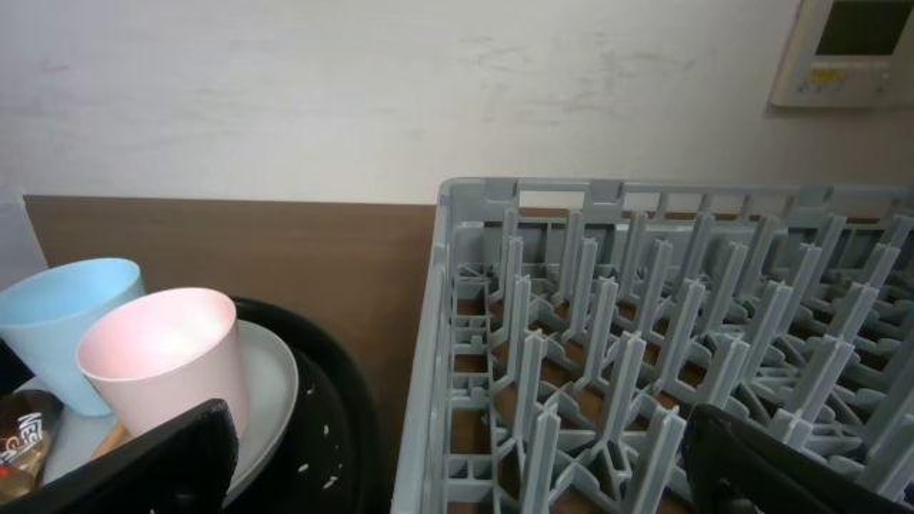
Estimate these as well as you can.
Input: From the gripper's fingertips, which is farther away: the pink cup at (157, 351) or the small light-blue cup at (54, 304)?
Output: small light-blue cup
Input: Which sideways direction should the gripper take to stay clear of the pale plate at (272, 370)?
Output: right
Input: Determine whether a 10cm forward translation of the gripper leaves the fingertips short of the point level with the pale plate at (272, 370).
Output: yes
